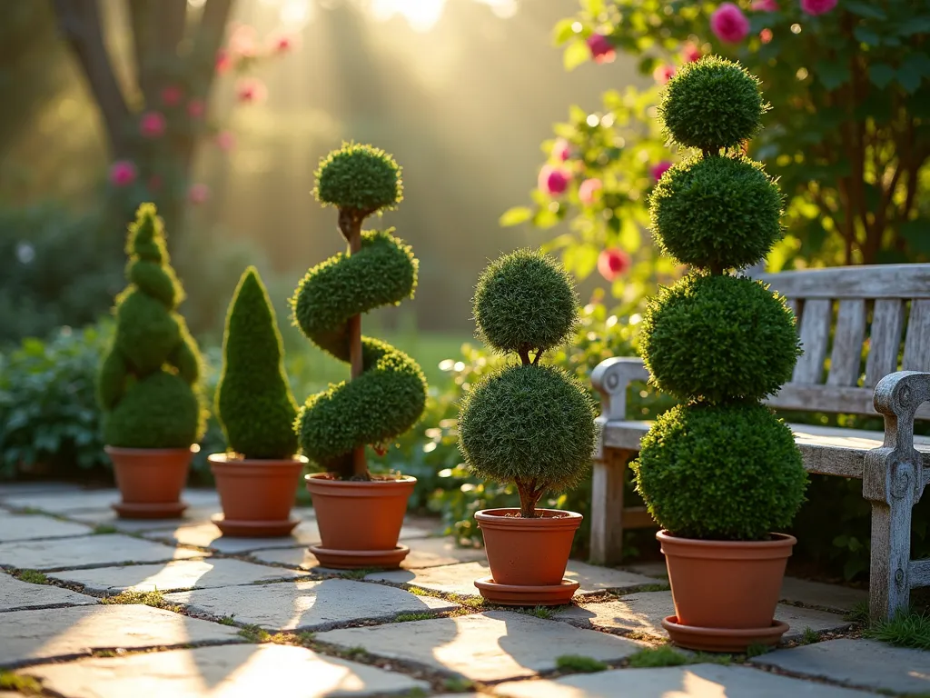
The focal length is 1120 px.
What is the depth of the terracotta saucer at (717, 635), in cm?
336.7
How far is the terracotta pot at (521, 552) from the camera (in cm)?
398.8
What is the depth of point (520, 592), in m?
3.986
